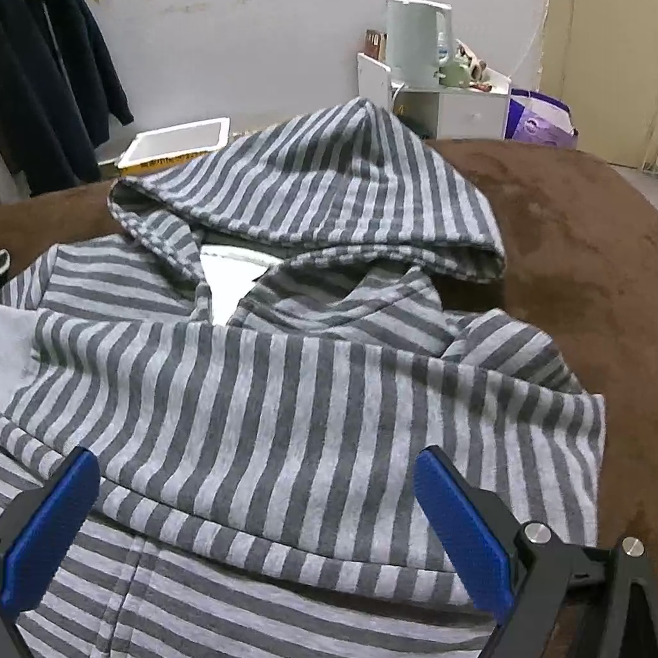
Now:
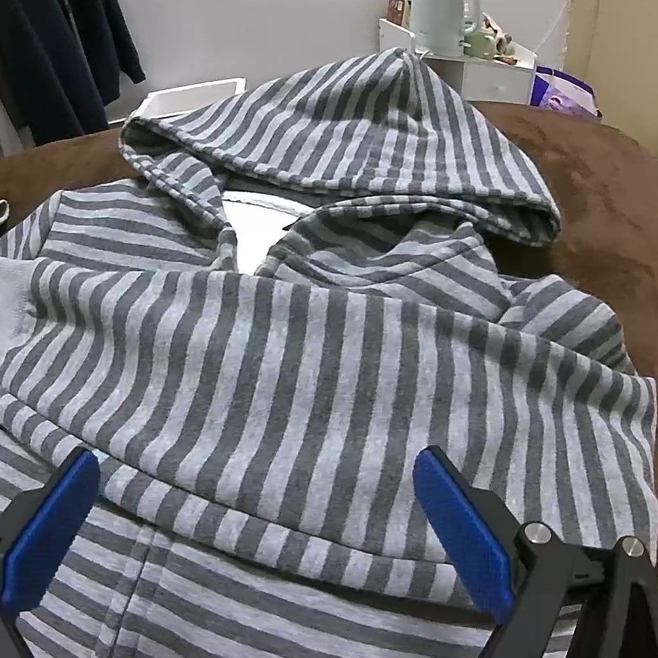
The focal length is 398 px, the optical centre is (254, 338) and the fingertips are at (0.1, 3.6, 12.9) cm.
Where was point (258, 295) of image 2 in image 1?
[228, 342]
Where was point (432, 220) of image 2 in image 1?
[383, 267]
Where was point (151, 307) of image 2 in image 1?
[139, 354]
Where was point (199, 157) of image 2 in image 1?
[179, 216]
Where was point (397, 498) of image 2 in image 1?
[345, 509]
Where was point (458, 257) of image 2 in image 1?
[405, 300]
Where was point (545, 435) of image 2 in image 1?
[485, 453]
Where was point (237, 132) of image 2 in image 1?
[213, 189]
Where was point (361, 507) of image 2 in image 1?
[314, 517]
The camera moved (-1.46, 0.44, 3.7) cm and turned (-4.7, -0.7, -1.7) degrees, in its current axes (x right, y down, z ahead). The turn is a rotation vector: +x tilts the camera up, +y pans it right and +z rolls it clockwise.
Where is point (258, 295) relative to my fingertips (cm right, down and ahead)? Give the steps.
In image 1: (228, 342)
Lens distortion: small
Without the rotation = (228, 342) rotated by (4.7, 0.7, 1.7) degrees = (233, 309)
Disparity in x = 233 - 258 = -25 px
Pixels from centre = 233 - 254 = -21 px
Depth = (focal length × move right - pixels from centre × move ahead) / disparity = (398 × (-1.46) - (-21) × 3.7) / (-25) = (-581.08 - (-77.7)) / (-25) = -503.38 / (-25) = 20.1 cm
Right of the camera = (x - centre x) × depth / focal length = (258 - 254) × 20.1 / 398 = 0.2 cm
Down from the camera = (y - centre y) × depth / focal length = (295 - 338) × 20.1 / 398 = -2.2 cm
Offset = (right, down, depth) - fingertips = (0.2, -2.2, 20.1) - (0.1, 3.6, 12.9) = (0.1, -5.8, 7.2) cm
Would closing now pinch that exact spot? no
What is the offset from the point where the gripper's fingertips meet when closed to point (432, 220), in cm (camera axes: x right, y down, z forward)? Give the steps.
In image 1: (383, 267)
Lens distortion: too large to triangulate
Depth ≈ 21.6 cm
Right of the camera ≈ 10.8 cm
Down from the camera ≈ -7.1 cm
Offset = (right, down, depth) - fingertips = (10.8, -7.1, 21.6) - (0.1, 3.6, 12.9) = (10.7, -10.7, 8.7) cm
Would closing now pinch that exact spot? no
